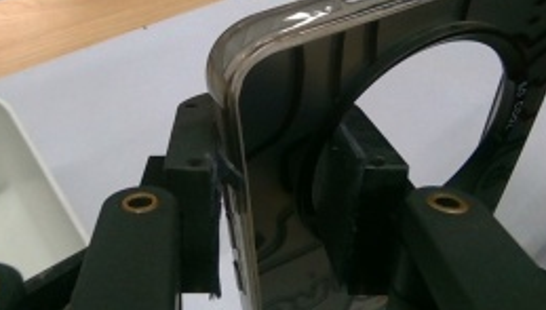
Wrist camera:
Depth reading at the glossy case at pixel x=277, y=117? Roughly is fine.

86 millimeters

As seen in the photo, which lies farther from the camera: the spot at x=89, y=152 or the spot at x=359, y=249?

The spot at x=89, y=152

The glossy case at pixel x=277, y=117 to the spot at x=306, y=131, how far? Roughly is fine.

8 millimeters

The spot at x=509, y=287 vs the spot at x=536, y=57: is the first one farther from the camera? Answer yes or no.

No

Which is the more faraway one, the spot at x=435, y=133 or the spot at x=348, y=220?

The spot at x=435, y=133

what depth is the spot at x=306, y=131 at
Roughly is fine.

91 millimeters

